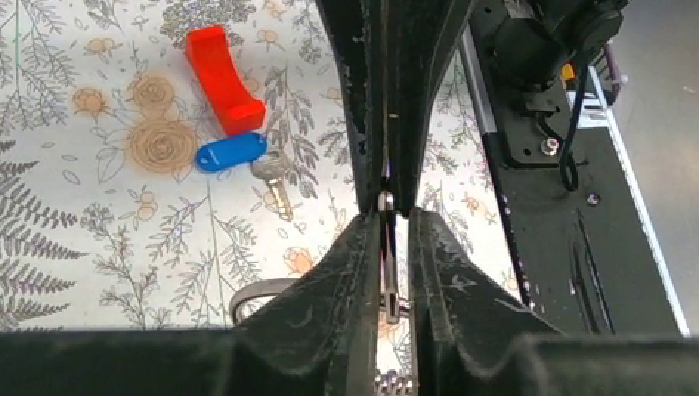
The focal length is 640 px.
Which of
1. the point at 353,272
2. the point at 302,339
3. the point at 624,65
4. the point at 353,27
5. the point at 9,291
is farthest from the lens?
the point at 624,65

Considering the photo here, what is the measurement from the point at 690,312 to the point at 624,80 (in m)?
0.211

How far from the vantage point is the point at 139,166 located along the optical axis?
417mm

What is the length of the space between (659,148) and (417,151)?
0.472m

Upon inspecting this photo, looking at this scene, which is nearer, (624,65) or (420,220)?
(420,220)

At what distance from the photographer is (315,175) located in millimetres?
445

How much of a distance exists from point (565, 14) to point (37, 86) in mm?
350

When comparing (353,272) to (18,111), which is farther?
(18,111)

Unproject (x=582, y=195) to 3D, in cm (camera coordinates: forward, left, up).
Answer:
(48.9, -18.5, 0.2)

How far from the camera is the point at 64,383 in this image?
34 millimetres

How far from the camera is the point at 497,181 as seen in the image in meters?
0.479

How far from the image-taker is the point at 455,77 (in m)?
0.512

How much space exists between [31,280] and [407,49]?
32.3 centimetres

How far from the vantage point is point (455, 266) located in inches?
4.08

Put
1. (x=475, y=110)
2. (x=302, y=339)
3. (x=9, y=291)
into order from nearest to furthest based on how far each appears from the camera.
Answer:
1. (x=302, y=339)
2. (x=9, y=291)
3. (x=475, y=110)

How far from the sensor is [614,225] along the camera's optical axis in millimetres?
484

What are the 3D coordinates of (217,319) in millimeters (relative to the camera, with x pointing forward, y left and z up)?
(391, 76, -71)

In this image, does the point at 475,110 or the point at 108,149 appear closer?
the point at 108,149

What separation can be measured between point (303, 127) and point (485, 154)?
0.472 feet

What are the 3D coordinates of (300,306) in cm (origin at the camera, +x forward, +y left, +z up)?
(9.0, 0.6, -1.5)

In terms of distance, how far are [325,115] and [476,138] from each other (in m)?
0.120

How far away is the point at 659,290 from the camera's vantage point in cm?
46.9

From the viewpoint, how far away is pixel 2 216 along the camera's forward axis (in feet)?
1.265
